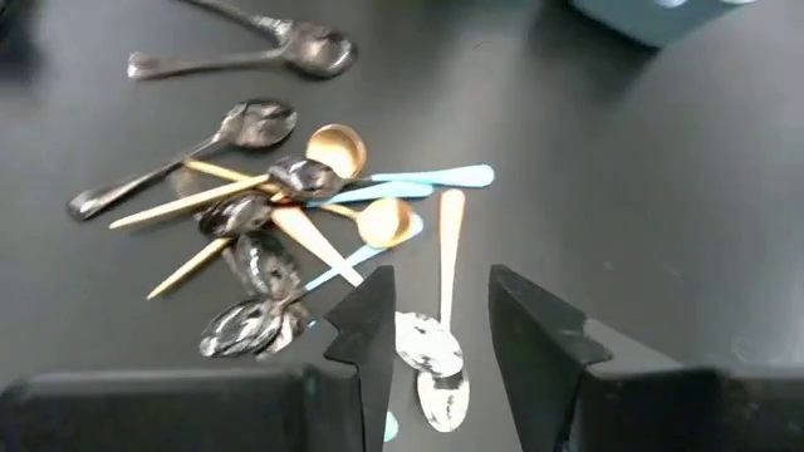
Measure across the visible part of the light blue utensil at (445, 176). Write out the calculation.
True size ~ 10.3 cm
Edge pixels: (369, 176), (494, 176)
Size in the image = 494 - 369 = 125 px
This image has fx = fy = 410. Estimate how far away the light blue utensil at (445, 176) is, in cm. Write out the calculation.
Depth = focal length * true size / size in the image = 410 * 10.3 / 125 = 33.8 cm
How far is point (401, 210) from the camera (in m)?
0.309
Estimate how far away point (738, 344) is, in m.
0.336
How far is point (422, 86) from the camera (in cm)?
34.5
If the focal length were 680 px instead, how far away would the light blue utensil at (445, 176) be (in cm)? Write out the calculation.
Depth = focal length * true size / size in the image = 680 * 10.3 / 125 = 56.0 cm
